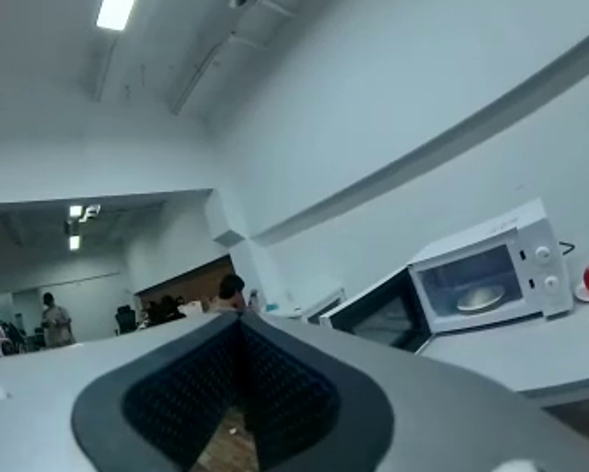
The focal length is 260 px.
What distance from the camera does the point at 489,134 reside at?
1.41 m

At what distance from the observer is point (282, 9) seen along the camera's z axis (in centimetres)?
174.1

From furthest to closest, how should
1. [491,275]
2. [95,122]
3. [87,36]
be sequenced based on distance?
[95,122], [87,36], [491,275]

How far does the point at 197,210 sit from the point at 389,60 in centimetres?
300.8

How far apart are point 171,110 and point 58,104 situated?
125.0 cm

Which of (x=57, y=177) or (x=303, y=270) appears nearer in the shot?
(x=57, y=177)

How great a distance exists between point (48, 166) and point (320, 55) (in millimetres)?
2494

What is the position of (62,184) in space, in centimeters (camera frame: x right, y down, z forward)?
(-191.6, -35.9, 167.7)

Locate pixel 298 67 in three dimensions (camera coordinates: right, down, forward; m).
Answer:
(0.068, -1.430, 2.001)

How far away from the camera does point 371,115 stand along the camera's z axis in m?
1.72

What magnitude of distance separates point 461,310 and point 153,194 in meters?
2.49

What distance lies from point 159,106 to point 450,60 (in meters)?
2.84

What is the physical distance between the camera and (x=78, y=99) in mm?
1855

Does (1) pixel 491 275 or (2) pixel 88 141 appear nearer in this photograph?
(1) pixel 491 275

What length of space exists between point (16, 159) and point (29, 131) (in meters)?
0.30

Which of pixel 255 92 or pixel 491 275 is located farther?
pixel 255 92

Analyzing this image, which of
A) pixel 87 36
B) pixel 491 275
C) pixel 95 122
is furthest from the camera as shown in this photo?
pixel 95 122

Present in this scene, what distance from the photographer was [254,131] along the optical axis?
2.50m

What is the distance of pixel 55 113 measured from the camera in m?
1.68

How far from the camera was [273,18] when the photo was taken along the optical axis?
6.153 ft

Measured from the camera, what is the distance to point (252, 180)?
8.708 ft

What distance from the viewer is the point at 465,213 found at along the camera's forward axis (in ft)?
5.34

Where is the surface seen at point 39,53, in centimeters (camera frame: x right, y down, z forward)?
(-224.3, -153.6, 133.5)
